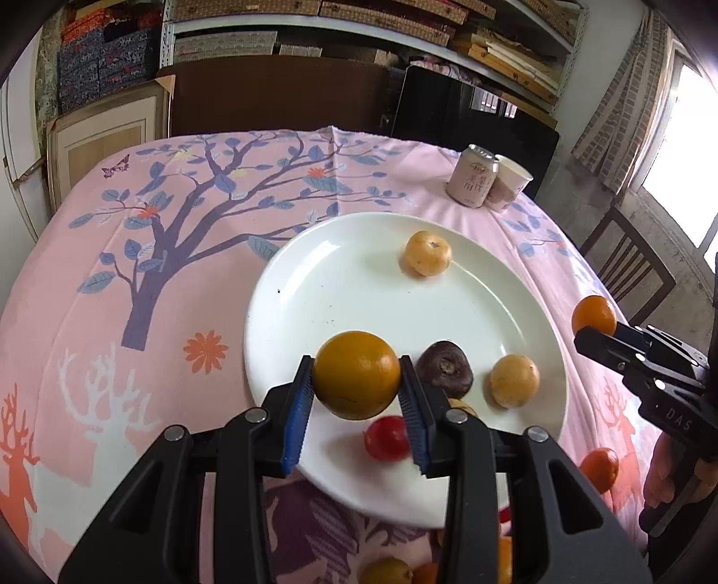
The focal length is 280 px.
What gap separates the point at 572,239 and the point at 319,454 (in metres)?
1.709

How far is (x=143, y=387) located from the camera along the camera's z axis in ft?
0.456

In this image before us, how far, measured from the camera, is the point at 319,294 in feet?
0.695

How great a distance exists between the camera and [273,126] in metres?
0.880

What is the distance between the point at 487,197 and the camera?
0.412m

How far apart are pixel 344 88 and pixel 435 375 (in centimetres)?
107.9

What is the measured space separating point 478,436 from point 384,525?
115 mm

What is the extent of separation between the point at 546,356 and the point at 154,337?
1.061 feet

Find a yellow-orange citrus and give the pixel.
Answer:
(356,374)

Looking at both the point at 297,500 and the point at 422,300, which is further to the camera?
the point at 422,300

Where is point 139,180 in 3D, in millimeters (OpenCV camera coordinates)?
(-309, -165, 279)

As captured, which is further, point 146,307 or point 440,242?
point 440,242

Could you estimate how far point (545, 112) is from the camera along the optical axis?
103.4 cm

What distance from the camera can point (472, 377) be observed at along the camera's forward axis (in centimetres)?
17.2

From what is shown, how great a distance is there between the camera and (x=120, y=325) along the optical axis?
0.158 m

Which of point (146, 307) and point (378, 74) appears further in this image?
point (378, 74)

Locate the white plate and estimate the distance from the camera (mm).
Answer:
(341,270), 231 mm

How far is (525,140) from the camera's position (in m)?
1.043

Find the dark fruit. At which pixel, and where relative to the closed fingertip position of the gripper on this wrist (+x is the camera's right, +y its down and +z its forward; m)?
(444, 369), offset (0.059, 0.013, 0.039)

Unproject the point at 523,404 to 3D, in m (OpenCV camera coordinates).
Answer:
(0.127, 0.082, 0.169)
